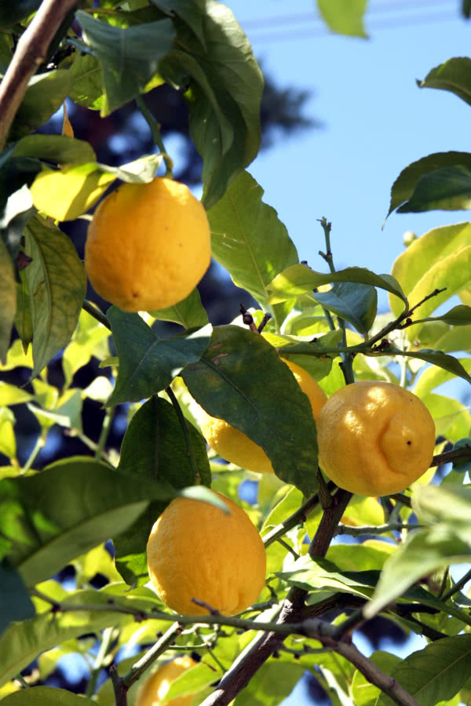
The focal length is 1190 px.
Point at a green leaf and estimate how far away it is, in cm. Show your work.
Position in the image: (157, 464)
Opposite edges: (130, 584), (171, 405)
Span in pixels = sqrt((171 - 130)**2 + (584 - 405)**2) = 184 px
True span ~ 11.1 cm
Distance from the camera = focal length * true span / span in pixels = 1190 * 11.1 / 184 = 71.8 cm
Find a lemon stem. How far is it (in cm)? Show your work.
Position in the image: (341, 322)
Opposite edges: (323, 216), (350, 383)
Span in pixels = sqrt((350 - 323)**2 + (383 - 216)**2) = 169 px
True span ~ 11.2 cm
Distance from the camera = focal length * true span / span in pixels = 1190 * 11.2 / 169 = 78.9 cm
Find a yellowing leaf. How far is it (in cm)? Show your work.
Position in the image: (69, 190)
Opposite edges: (33, 201), (115, 177)
Span in pixels = sqrt((115 - 33)**2 + (201 - 177)**2) = 85 px
True span ~ 4.4 cm
Distance from the camera = focal length * true span / span in pixels = 1190 * 4.4 / 85 = 61.6 cm
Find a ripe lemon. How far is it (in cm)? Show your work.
Position in the image: (147, 245)
Opposite edges: (113, 302), (184, 184)
Span in pixels = sqrt((184 - 113)**2 + (302 - 184)**2) = 138 px
True span ~ 6.8 cm
Distance from the camera = focal length * true span / span in pixels = 1190 * 6.8 / 138 = 58.6 cm
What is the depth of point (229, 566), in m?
0.64
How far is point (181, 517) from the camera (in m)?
0.65
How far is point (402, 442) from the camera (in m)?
0.69
